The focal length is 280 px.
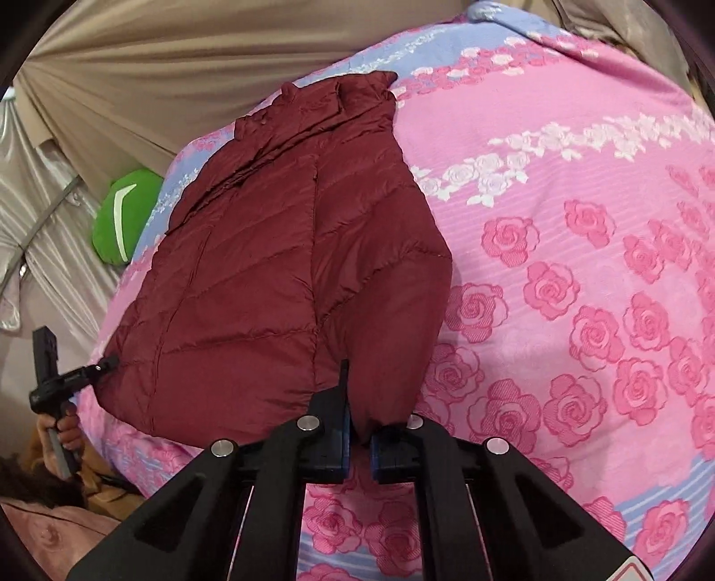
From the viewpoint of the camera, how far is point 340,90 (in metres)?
0.365

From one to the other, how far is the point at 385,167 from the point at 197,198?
1.276ft

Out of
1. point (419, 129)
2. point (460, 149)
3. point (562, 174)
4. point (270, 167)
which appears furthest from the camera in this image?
point (270, 167)

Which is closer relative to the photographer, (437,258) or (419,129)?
(437,258)

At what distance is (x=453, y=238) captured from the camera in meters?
0.167

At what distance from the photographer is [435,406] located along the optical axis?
121mm

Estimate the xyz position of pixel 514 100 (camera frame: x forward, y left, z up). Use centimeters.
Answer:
(21.3, -17.7, 22.2)

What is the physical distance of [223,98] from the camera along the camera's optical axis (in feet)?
1.844

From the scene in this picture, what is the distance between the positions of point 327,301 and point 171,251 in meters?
0.408

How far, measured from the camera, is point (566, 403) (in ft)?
0.295

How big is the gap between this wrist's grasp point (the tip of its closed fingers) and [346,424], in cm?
4.8

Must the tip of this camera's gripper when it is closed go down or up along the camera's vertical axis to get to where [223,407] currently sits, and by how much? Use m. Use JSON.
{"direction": "down", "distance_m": 0.035}

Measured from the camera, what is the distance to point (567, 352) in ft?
0.329

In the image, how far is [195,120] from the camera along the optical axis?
612 mm

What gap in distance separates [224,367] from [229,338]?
23mm

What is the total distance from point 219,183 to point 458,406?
1.566 feet

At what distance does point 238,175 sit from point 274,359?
1.205 feet

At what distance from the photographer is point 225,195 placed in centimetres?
40.2

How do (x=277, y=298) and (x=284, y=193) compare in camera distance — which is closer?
(x=277, y=298)

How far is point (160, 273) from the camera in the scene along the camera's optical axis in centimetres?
38.5

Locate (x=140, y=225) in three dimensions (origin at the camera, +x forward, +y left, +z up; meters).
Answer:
(0.740, 0.764, 0.258)

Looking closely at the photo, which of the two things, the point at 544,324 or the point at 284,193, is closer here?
the point at 544,324

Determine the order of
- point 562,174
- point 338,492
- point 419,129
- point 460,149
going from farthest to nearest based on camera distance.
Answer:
point 419,129
point 460,149
point 562,174
point 338,492

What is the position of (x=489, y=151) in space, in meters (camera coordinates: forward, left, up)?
(0.189, -0.112, 0.122)

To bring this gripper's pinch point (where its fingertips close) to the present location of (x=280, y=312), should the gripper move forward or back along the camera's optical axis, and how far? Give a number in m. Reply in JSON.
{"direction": "forward", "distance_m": 0.048}

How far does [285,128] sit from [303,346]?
38.2 cm

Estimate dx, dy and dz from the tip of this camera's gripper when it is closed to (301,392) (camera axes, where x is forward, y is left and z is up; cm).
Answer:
(1.1, 3.0, -1.3)
